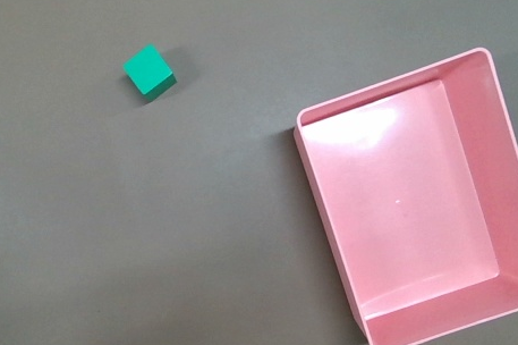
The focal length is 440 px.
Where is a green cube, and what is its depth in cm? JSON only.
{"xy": [147, 68], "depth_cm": 56.9}
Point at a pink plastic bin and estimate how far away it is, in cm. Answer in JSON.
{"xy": [412, 159], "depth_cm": 62.2}
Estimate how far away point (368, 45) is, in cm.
61.0
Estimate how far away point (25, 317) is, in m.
0.656
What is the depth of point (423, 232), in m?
0.630
